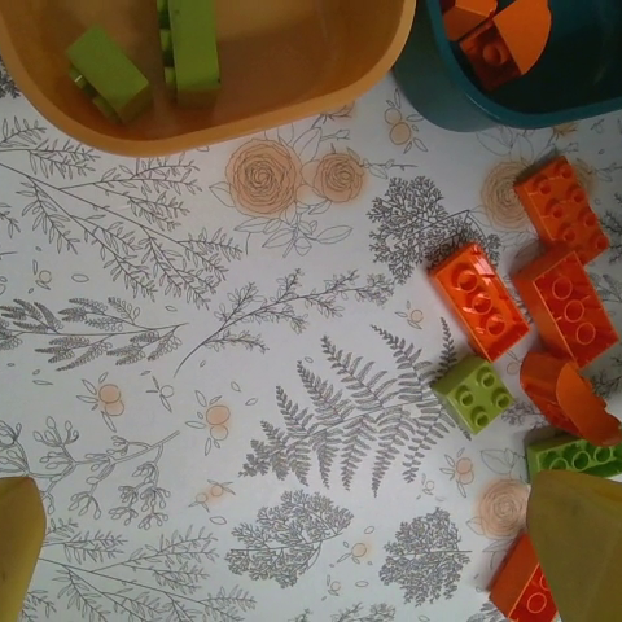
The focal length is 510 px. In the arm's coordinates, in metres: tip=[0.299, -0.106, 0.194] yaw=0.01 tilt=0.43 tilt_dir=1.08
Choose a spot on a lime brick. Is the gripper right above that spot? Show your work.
Lime brick: pixel (578, 454)
Spot straight below the gripper: (209, 351)
Offset right in the image ≈ 0.219 m
Offset up in the image ≈ -0.071 m
Image right, in the arm's axes = (cos(yaw), sin(yaw)) = (cos(0.01), sin(0.01)) = (1.000, 0.010)
Image up, in the arm's axes = (-sin(yaw), cos(yaw)) = (-0.010, 1.000)
Move = offset right * image right + offset up * image up = 0.219 * (1.000, 0.010) + (-0.071) * (-0.010, 1.000) = (0.220, -0.069) m
Goal = tip + move = (0.299, -0.106) + (0.220, -0.069) = (0.519, -0.175) m
Distance to move = sqrt(0.220^2 + (-0.069)^2) = 0.231 m
Lined up (within 0.02 m)? 0.231 >= 0.02, so no
